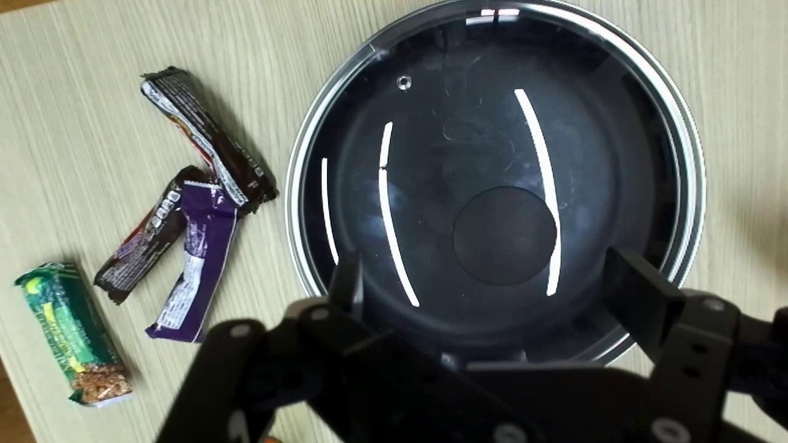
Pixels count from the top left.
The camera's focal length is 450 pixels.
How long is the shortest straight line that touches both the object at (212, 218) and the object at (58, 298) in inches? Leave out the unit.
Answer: 2.0
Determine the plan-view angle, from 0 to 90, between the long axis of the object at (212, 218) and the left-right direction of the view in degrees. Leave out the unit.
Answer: 71
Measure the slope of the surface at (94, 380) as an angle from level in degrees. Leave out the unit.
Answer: 15
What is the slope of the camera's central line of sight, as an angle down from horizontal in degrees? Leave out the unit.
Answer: 76
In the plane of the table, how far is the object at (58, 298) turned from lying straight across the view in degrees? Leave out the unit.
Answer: 73
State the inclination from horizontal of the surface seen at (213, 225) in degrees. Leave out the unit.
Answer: 29
